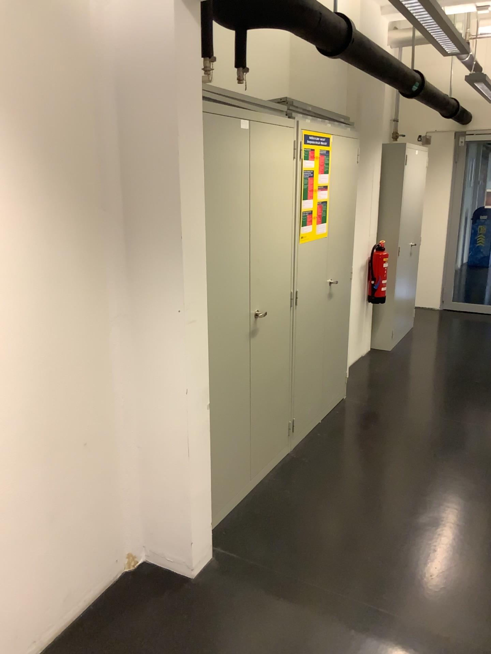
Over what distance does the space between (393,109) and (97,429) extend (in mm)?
4062

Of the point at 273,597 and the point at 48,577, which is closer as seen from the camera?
the point at 48,577

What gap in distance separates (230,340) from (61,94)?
4.16ft

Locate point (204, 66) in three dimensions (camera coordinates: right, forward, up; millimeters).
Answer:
(-155, 2107, 983)

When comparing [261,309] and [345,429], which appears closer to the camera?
[261,309]

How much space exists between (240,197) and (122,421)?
3.65 feet

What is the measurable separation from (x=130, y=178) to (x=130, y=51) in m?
0.42

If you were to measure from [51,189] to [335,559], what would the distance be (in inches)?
73.6

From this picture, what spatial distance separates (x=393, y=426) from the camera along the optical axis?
11.8ft

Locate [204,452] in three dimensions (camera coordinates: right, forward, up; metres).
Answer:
(-0.16, 2.20, -0.54)

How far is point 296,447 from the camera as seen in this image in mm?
3344

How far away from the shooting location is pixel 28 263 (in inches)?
65.9

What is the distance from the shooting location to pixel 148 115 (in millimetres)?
1871

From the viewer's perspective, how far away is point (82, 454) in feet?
6.63

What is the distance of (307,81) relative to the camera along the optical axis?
3.76 meters

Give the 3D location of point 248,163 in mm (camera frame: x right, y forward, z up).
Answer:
(17, 2490, 717)

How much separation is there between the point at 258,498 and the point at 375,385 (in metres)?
1.85

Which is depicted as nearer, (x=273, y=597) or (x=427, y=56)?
(x=273, y=597)

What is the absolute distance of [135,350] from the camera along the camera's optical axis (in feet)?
7.02

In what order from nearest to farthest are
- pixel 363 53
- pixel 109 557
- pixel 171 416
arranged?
pixel 171 416
pixel 109 557
pixel 363 53

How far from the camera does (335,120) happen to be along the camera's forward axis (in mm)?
3492

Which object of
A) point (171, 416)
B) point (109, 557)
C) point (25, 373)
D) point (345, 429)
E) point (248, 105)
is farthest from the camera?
point (345, 429)

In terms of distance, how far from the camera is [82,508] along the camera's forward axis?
2.05 m
